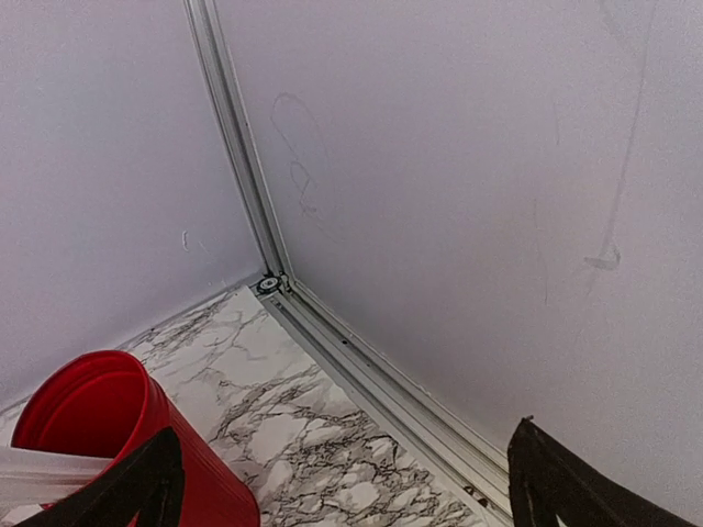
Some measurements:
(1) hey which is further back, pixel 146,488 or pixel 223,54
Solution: Pixel 223,54
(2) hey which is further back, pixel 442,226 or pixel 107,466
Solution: Pixel 442,226
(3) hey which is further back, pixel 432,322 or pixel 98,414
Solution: Pixel 432,322
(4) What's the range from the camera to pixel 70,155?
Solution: About 37.1 centimetres
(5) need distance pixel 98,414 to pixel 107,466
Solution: About 9.0 centimetres
